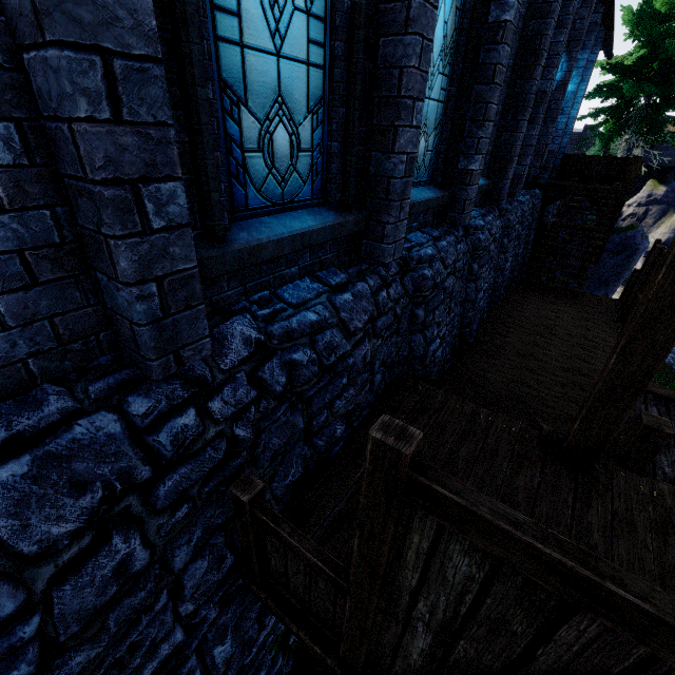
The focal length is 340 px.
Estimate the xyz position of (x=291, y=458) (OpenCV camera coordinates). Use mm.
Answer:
(-441, 1161, 3244)

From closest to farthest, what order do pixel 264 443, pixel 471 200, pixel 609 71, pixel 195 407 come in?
pixel 195 407 < pixel 264 443 < pixel 471 200 < pixel 609 71

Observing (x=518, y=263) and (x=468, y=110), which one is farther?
(x=518, y=263)

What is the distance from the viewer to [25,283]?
1.75 m

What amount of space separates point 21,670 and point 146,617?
2.19 feet

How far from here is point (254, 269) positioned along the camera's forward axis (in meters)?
3.02

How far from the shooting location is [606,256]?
1642 cm

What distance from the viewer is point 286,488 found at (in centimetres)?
322

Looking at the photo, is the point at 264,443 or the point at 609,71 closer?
the point at 264,443

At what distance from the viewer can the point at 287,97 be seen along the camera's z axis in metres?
2.78

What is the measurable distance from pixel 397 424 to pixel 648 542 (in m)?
3.66

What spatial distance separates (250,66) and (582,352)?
29.7 ft

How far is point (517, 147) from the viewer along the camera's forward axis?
7.84 m

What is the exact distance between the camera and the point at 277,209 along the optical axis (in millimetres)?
3105

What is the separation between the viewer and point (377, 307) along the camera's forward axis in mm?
4152

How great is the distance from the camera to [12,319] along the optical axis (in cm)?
176

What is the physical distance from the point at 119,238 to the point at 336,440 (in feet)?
10.1

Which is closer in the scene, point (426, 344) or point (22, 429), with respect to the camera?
point (22, 429)

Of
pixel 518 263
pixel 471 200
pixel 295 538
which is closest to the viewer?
pixel 295 538

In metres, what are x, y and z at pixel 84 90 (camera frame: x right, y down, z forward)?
(-1.02, -1.00, 1.37)

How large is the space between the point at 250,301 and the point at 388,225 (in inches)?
76.6

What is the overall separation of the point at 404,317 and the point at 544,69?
849 cm

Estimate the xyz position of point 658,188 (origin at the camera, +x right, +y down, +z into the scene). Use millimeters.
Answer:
(27164, -12623, 28547)
